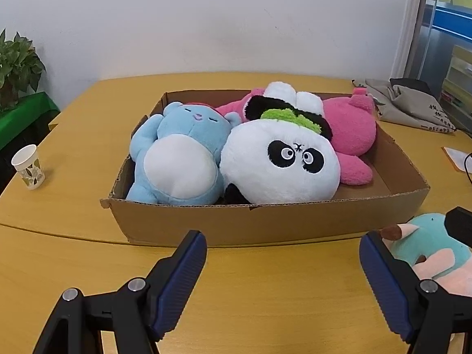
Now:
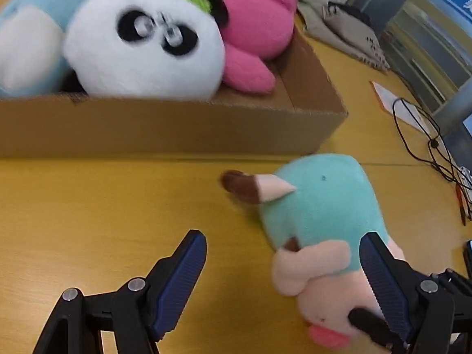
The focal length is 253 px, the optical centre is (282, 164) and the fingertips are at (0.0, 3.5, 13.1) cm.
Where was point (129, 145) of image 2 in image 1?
[283, 234]
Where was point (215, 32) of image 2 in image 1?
[331, 149]
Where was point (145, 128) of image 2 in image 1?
[297, 223]
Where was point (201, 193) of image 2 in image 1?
[339, 262]
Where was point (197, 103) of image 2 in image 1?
[332, 202]
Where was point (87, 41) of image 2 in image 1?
[247, 166]
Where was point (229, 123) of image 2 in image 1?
[353, 212]
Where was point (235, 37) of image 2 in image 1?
[337, 145]
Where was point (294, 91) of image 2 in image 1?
[387, 178]
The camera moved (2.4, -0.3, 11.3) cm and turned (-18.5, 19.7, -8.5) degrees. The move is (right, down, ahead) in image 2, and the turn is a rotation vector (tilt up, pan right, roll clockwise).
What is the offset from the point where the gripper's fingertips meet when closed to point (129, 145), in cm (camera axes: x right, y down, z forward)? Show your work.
Match in image 1: (283, 234)
Lens distortion: too large to triangulate
Depth by eye ≈ 19.9 cm
Right of the camera ≈ -13.9 cm
Down from the camera ≈ -1.7 cm
From the fingertips = (right, down, depth) − fingertips = (-13.9, -1.7, 19.9) − (0.0, 3.5, 13.1) = (-13.9, -5.2, 6.8) cm
Would the fingertips close on that exact spot? no
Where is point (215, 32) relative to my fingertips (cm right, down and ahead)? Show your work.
Match in image 1: (331, 149)
Lens distortion: too large to triangulate
Depth by eye ≈ 20.8 cm
Right of the camera ≈ -6.2 cm
Down from the camera ≈ -12.3 cm
From the fingertips = (right, down, depth) − fingertips = (-6.2, -12.3, 20.8) − (0.0, 3.5, 13.1) = (-6.2, -15.8, 7.7) cm
Would the fingertips close on that exact spot? no
